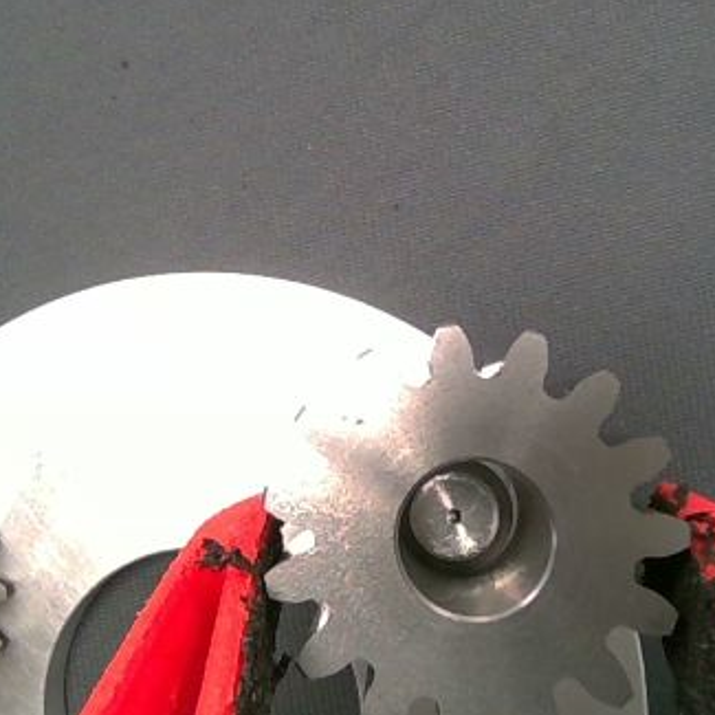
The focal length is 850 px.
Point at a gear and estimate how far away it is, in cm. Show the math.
Position in the image: (471, 540)
Opposite edges: (301, 656), (661, 440)
Size in the image = √((661 − 301)² + (656 − 440)²) = 420 px
Actual size ≈ 3.9 cm
Distance = focal length × actual size ÷ size in the image = 850 × 3.9 ÷ 420 = 7.9 cm
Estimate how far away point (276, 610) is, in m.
0.08
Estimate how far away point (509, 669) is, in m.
0.08
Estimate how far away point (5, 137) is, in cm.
14.6
